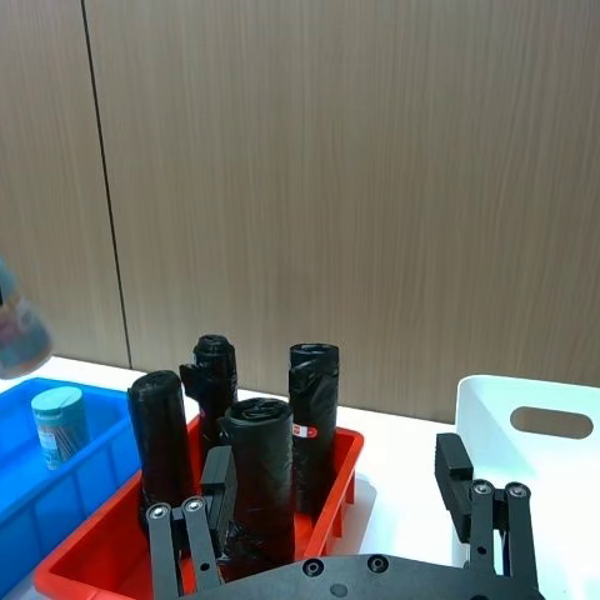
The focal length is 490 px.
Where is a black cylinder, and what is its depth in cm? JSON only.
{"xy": [314, 361], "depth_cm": 42.5}
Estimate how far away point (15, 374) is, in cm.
35.0
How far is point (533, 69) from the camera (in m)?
0.485
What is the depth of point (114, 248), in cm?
69.5
